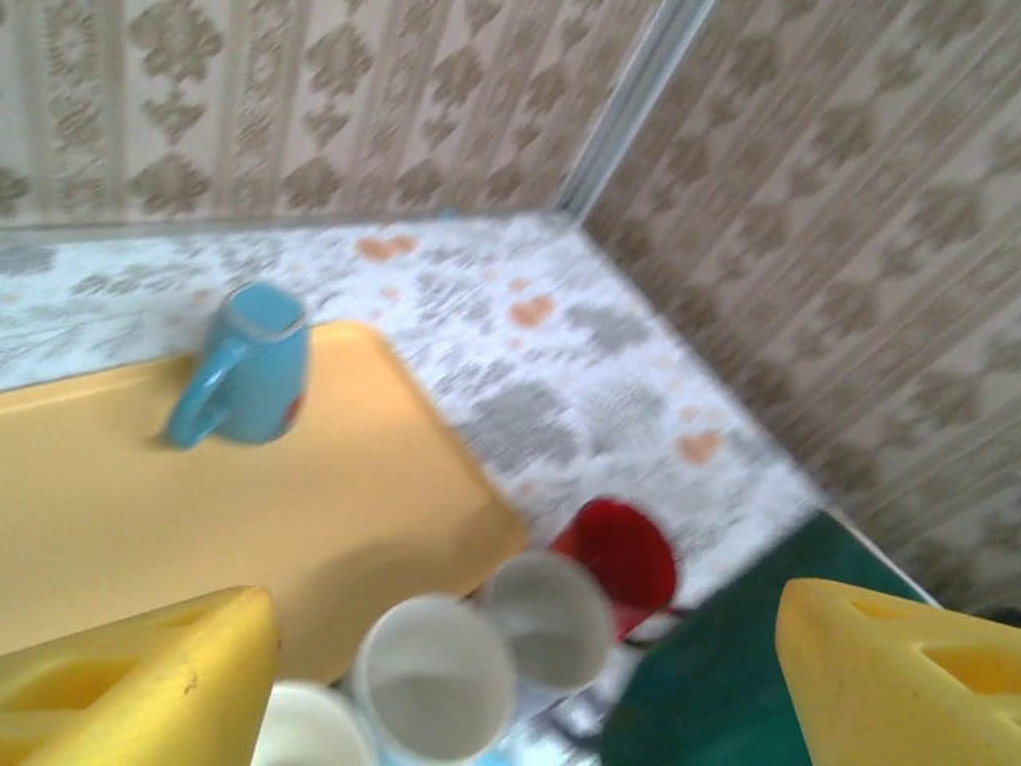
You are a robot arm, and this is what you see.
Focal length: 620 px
- If the picture were rotated 90 degrees clockwise, would the blue mug near [246, 390] appear below or above the white mug near [544, 602]?
Options: below | above
- above
- If you stuck a marker halfway between the blue mug near [246, 390] and the white mug near [544, 602], which side of the marker would the blue mug near [246, 390] be on, right or left?
Options: left | right
- left
- A caption banner slides in from one edge of the photo. From which edge, top or bottom, must it come to cover the blue mug near [246, 390] before the white mug near [544, 602]?
Options: bottom | top
- top
- If you crop this photo a little at a time from the bottom edge, which of the blue mug near [246, 390] or the white mug near [544, 602] gets cut off first?
Options: the blue mug | the white mug
- the white mug
